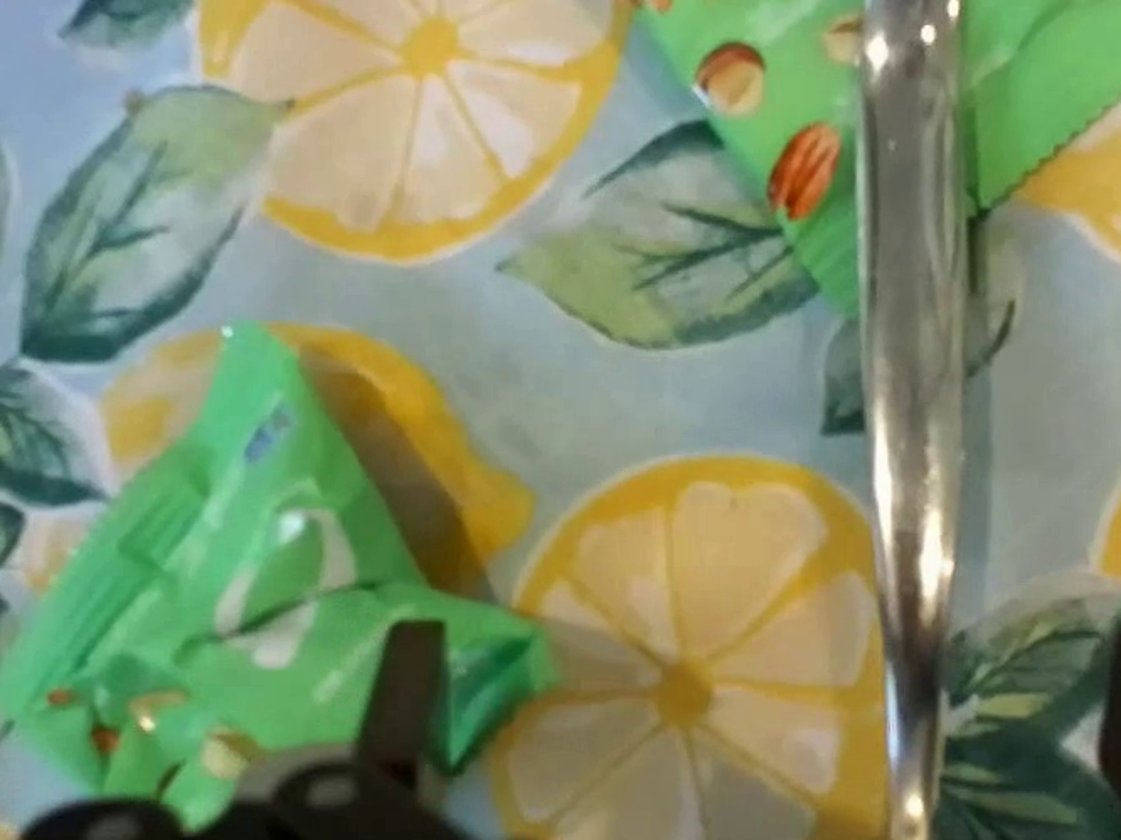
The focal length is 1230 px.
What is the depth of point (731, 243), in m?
0.203
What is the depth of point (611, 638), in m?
0.203
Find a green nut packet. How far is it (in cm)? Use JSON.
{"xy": [1088, 34], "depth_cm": 19.0}
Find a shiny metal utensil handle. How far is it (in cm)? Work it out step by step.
Position in the image: (914, 356)
Edges: (865, 408), (961, 408)
Size in the image = 961 - 865 = 96 px
Actual size: about 1.4 cm
Distance from the camera = focal length * actual size / size in the image = 1230 * 1.4 / 96 = 17.9 cm
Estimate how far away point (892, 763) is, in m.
0.183
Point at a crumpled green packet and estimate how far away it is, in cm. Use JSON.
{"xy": [228, 605], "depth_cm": 17.2}
